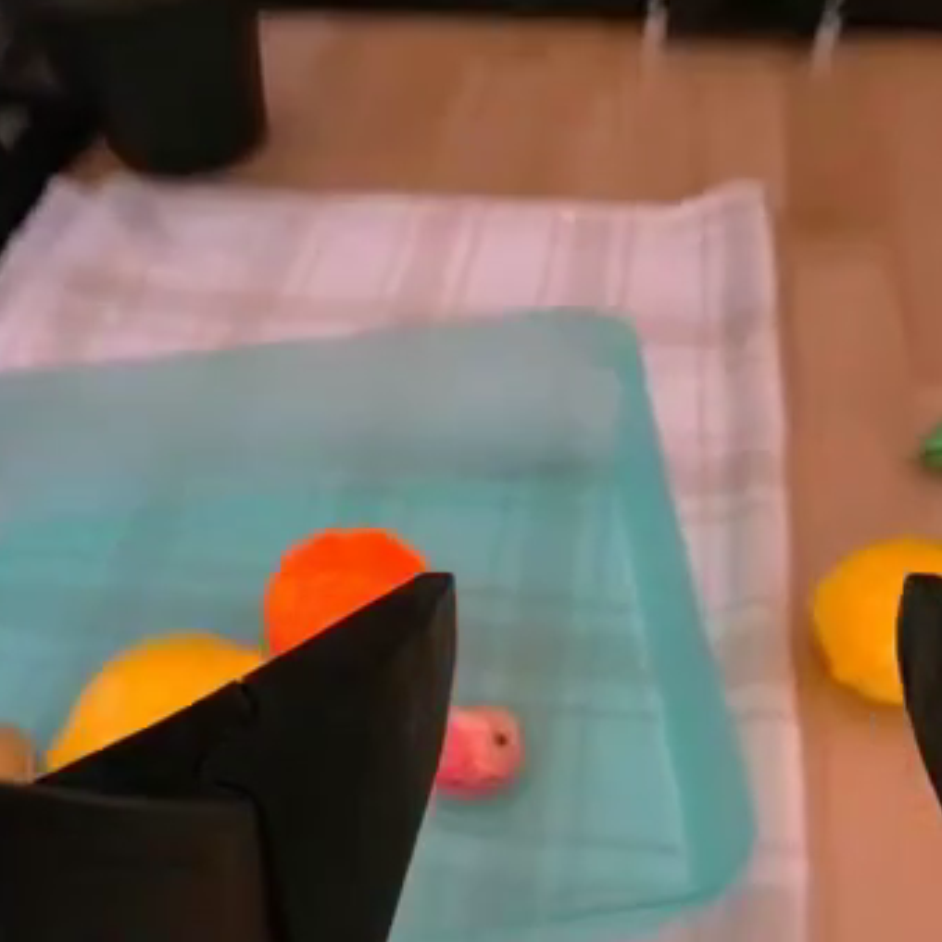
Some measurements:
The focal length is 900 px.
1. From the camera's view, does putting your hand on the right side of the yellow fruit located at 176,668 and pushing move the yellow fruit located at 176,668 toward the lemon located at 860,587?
no
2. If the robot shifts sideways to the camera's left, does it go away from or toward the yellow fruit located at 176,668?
toward
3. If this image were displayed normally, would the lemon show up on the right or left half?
right
